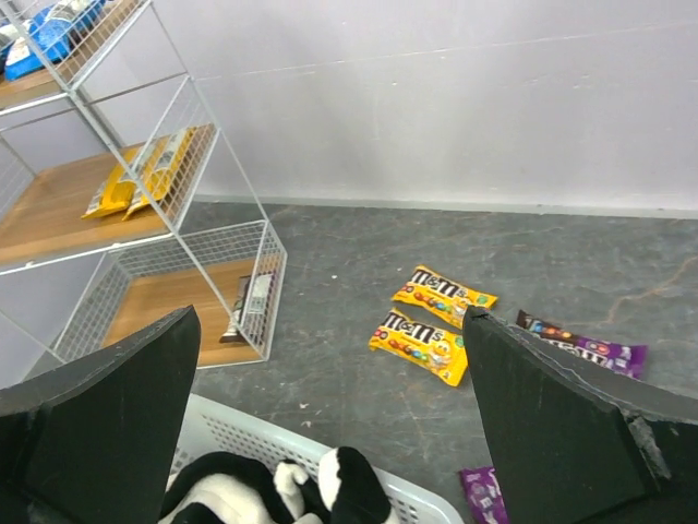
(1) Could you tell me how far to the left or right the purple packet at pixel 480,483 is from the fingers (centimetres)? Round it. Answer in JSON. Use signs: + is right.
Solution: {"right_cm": 14}
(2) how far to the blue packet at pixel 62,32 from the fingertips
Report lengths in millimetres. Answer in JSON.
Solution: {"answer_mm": 386}
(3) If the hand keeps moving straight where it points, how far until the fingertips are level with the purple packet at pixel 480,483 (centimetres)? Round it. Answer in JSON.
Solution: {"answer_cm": 4}
